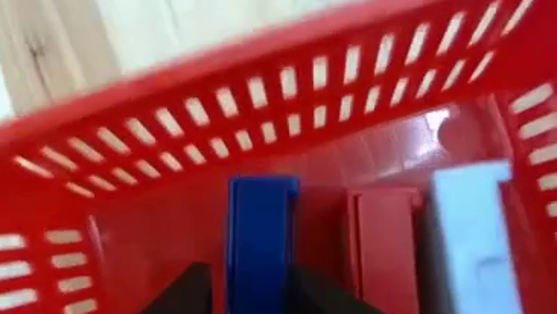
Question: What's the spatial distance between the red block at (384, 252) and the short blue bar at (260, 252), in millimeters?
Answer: Best guess: 30 mm.

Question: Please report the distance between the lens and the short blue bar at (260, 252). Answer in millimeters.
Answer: Close to 103 mm.

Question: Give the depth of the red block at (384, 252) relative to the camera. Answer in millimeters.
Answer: The camera is 116 mm from the red block at (384, 252).

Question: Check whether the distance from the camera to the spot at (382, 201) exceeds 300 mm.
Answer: no

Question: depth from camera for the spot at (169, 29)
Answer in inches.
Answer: Roughly 6.2 in from the viewpoint.

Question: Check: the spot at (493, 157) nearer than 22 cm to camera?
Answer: yes

